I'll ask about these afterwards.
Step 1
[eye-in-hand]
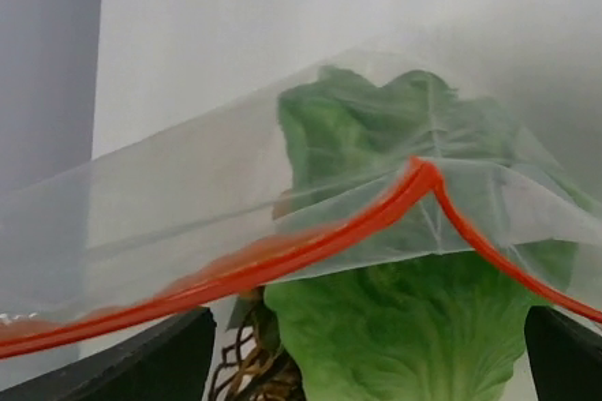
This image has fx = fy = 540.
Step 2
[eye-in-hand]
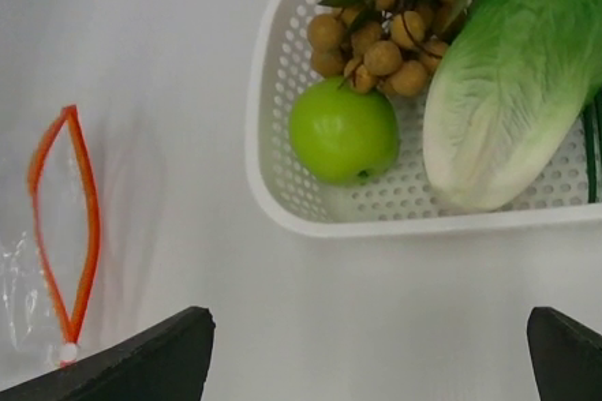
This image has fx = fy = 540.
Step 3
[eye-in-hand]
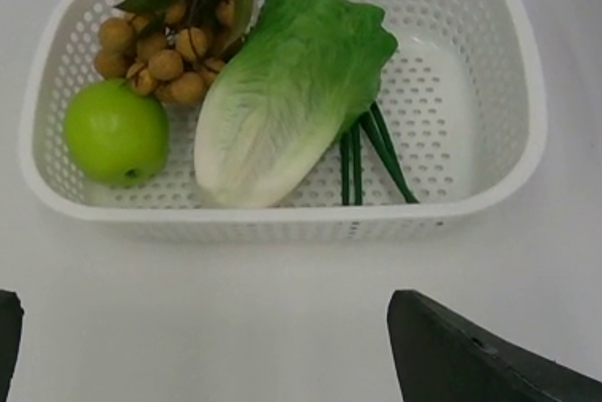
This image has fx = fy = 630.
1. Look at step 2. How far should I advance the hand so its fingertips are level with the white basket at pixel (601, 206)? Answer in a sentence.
Only counting the approach direction, the white basket at pixel (601, 206) is forward of the fingertip plane by 11.8 cm.
